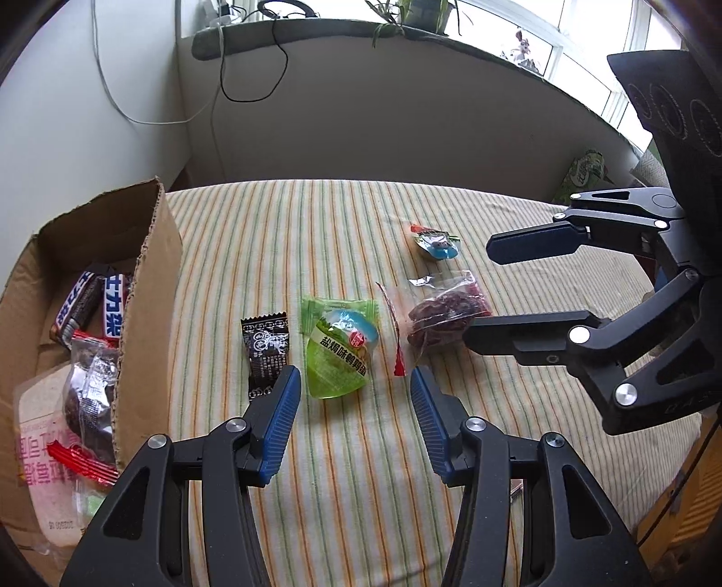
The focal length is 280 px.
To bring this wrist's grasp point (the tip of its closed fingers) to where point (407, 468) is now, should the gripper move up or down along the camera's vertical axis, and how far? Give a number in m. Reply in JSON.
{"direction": "down", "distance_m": 0.052}

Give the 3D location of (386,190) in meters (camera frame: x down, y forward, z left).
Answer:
(-0.110, 0.262, -0.031)

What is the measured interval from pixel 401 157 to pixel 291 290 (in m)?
0.574

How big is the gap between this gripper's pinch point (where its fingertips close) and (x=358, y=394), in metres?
0.023

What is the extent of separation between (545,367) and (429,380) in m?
0.129

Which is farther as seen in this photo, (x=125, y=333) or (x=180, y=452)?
(x=125, y=333)

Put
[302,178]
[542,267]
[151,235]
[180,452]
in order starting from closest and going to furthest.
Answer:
1. [180,452]
2. [151,235]
3. [542,267]
4. [302,178]

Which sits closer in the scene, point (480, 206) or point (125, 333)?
point (125, 333)

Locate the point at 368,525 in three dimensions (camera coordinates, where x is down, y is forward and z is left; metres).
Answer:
(0.110, 0.102, -0.006)

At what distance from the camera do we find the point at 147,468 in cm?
4.9

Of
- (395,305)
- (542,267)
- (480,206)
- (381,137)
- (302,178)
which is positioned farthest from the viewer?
(302,178)

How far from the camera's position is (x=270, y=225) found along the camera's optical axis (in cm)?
21.3

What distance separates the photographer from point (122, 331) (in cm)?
8.2

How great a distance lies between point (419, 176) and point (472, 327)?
25.97 inches

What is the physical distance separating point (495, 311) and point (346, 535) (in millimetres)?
177

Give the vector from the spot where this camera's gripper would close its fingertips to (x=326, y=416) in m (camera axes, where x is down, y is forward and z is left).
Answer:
(0.026, 0.006, 0.015)

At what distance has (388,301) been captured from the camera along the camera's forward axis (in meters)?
0.184

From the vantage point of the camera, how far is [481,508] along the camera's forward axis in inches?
1.72

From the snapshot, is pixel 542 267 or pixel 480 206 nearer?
pixel 542 267

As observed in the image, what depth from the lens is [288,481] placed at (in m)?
0.112

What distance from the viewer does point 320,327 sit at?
5.61 inches

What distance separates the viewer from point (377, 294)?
0.186 m

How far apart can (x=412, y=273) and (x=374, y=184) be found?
121 millimetres

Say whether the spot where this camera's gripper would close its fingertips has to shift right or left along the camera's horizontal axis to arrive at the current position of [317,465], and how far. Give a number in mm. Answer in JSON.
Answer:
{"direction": "left", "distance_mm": 19}

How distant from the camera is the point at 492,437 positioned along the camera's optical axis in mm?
68

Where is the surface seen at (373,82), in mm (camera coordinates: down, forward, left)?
(-460, 456, -37)

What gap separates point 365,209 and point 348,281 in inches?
3.34
